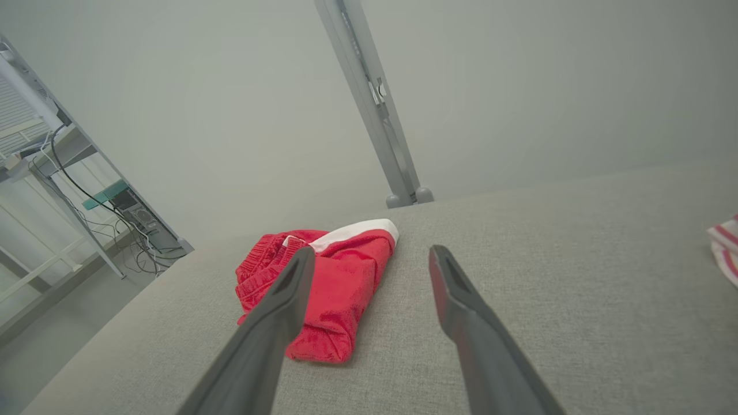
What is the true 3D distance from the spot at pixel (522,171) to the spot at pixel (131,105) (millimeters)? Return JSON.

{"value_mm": 984}

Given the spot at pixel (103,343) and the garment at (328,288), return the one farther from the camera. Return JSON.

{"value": "spot at pixel (103,343)"}

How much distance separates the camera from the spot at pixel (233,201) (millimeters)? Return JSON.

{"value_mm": 871}

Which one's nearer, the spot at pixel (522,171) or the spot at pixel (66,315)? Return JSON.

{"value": "spot at pixel (522,171)"}

